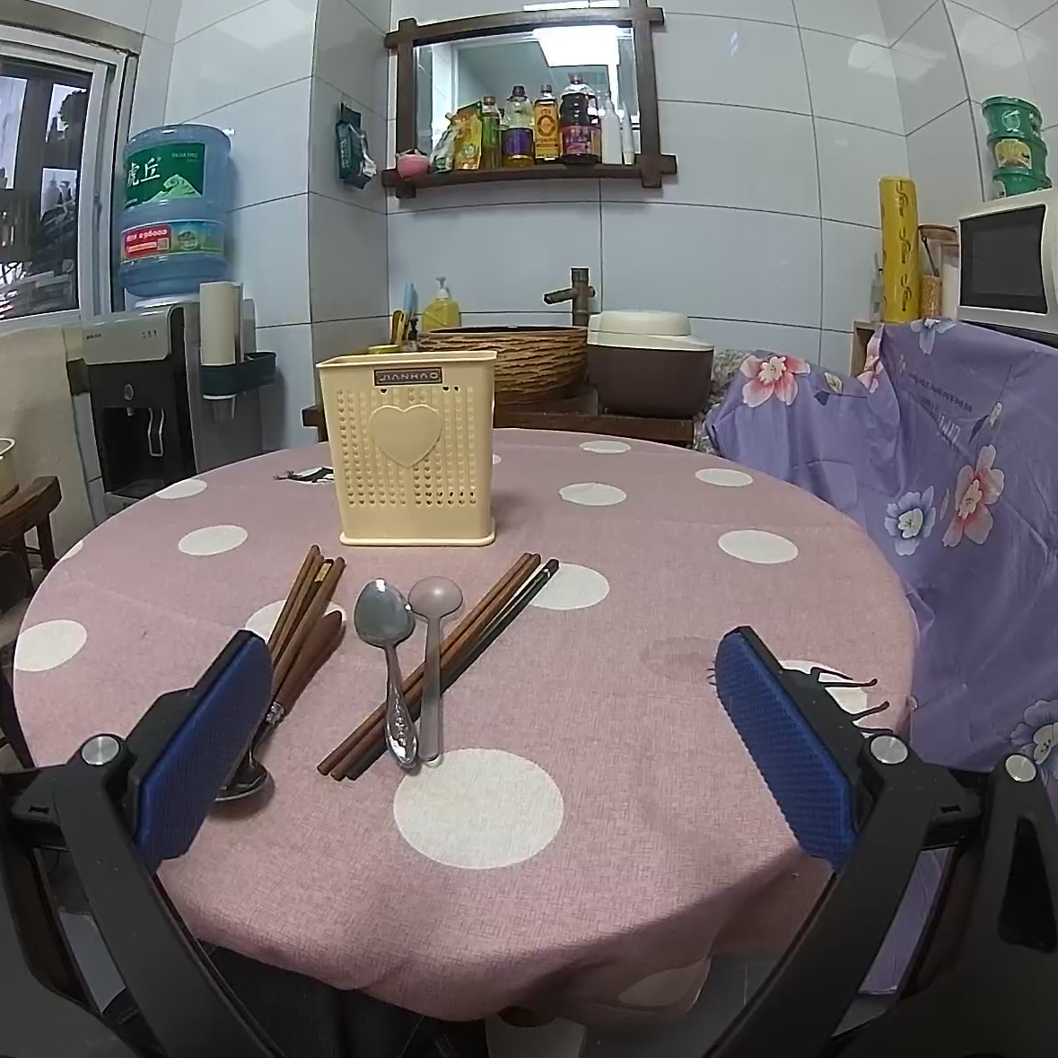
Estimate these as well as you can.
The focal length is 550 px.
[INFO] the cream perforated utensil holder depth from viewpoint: 44 cm.
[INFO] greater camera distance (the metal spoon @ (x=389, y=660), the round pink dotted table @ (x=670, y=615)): The round pink dotted table.
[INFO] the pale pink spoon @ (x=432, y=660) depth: 29 cm.
